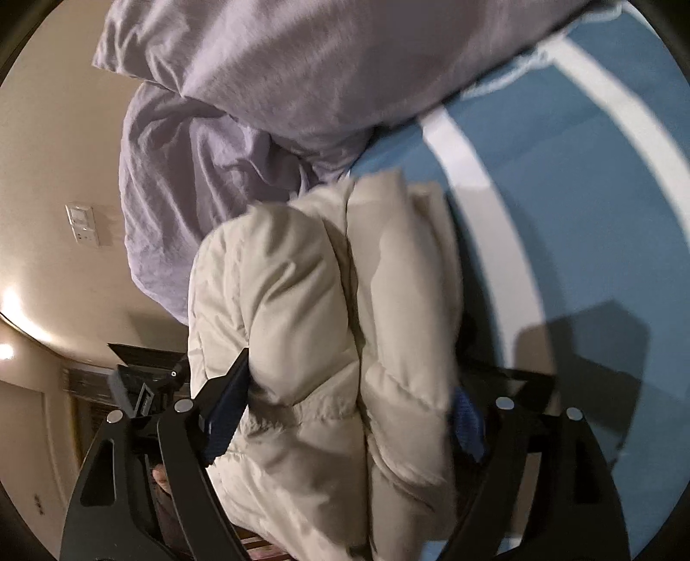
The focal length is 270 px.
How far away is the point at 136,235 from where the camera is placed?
1.105 feet

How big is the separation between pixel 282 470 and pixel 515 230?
0.17 meters

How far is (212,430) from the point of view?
69 mm

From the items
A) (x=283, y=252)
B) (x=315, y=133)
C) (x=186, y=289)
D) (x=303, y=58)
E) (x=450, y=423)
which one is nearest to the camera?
(x=450, y=423)

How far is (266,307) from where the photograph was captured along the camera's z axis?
4.02 inches

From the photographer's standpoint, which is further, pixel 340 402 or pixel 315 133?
pixel 315 133

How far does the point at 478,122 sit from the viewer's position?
15.0 cm

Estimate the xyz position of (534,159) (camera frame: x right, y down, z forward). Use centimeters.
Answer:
(11.2, -7.1, 11.7)

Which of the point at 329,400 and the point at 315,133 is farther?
the point at 315,133

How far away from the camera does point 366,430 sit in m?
0.10

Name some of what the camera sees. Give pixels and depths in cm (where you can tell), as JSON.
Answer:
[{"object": "switch plate", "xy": [82, 225]}, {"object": "jacket", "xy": [337, 328], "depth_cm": 10.7}]

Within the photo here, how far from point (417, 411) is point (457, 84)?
0.713 ft

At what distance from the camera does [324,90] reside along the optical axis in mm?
165

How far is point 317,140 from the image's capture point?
0.766 ft

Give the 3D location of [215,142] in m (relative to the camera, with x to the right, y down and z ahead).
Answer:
(-0.147, -0.155, 0.249)

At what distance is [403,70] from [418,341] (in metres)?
0.18

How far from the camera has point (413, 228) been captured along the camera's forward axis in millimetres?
106

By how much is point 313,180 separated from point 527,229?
0.24 m
